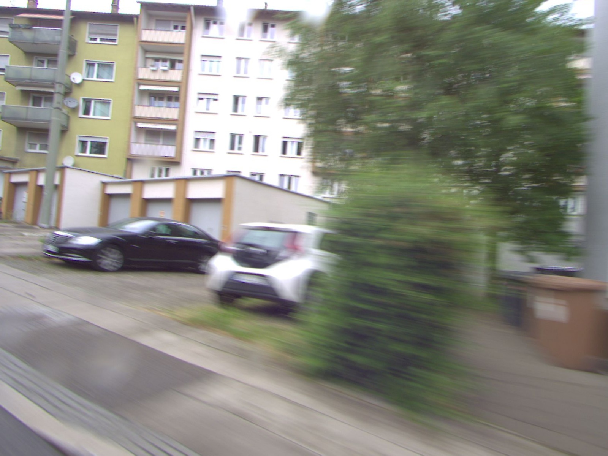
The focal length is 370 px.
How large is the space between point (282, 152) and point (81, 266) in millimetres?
19862

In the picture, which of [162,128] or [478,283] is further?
[162,128]

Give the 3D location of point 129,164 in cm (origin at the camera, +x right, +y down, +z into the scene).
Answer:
(-1271, -446, 2852)

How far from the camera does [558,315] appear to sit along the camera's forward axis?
435cm

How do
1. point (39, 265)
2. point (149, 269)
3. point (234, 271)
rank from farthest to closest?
point (149, 269) > point (39, 265) > point (234, 271)

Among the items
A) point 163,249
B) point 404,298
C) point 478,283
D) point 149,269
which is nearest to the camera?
point 404,298

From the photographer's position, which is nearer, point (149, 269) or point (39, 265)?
point (39, 265)

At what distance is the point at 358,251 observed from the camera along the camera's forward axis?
11.2ft

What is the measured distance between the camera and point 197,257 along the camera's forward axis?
1155 centimetres

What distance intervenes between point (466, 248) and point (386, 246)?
0.66 meters

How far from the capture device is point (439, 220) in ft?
10.5

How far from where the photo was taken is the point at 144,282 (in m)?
8.61

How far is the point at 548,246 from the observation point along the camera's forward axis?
27.7ft

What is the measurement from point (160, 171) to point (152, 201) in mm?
14010

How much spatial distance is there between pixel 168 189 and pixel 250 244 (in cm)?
1375

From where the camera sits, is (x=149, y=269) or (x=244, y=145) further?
(x=244, y=145)

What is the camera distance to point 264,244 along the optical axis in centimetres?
590

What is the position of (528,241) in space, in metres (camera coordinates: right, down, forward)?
(5.66, 0.31, 9.06)

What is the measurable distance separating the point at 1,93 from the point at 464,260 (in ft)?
123

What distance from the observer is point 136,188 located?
1942 centimetres

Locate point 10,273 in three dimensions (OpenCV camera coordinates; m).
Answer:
(-5.44, 0.83, 7.37)

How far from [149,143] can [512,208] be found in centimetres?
2653

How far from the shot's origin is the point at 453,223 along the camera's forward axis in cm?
326
